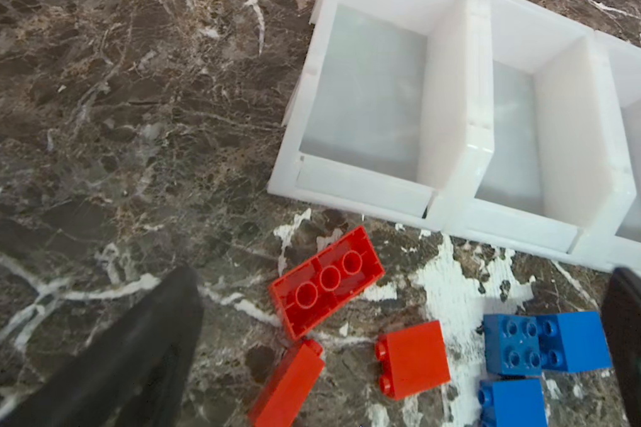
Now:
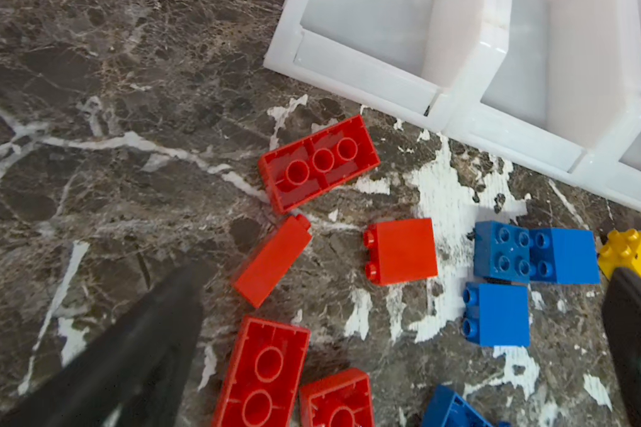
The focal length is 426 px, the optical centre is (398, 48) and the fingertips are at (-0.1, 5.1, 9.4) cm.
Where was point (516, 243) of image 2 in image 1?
[524, 334]
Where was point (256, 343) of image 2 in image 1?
out of view
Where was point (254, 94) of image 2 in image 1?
[260, 216]
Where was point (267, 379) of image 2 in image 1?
out of view
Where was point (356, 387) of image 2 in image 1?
out of view
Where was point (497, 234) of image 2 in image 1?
[505, 328]
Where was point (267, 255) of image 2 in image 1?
[284, 385]
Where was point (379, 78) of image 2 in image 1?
[376, 189]
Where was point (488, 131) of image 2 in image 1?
[485, 224]
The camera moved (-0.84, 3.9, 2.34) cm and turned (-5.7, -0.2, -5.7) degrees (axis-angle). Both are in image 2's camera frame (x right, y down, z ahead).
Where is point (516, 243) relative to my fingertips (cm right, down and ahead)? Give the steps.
In image 1: (524, 334)
Lens distortion: small, but non-square pixels can throw off triangulation
Estimated depth: about 28.4 cm
Right of the camera: about 7.8 cm
Down from the camera: about 12.1 cm
From the fingertips = (right, down, depth) - fingertips = (7.8, 12.1, 28.4) - (-0.1, 5.1, 9.4) = (7.9, 7.0, 19.0) cm
Between the fingers? no
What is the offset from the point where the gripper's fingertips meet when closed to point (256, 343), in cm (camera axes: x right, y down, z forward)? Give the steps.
In image 1: out of view, so can't triangulate
Estimated depth: about 20.6 cm
Right of the camera: about -6.9 cm
Down from the camera: about 13.3 cm
From the fingertips = (right, down, depth) - fingertips = (-6.9, 13.3, 20.6) - (-0.1, 5.1, 9.4) = (-6.8, 8.2, 11.2) cm
Between the fingers? no
